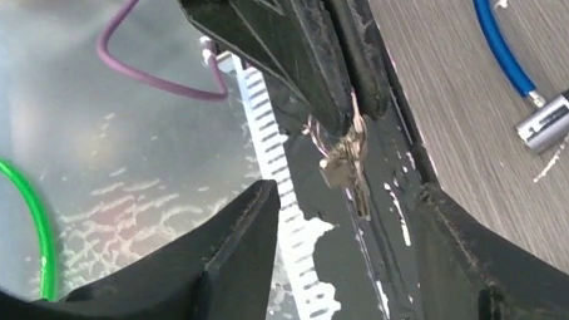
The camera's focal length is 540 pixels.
2.7 cm forward along the gripper axis — would that still leave it short of the key located at <342, 161>?
=> No.
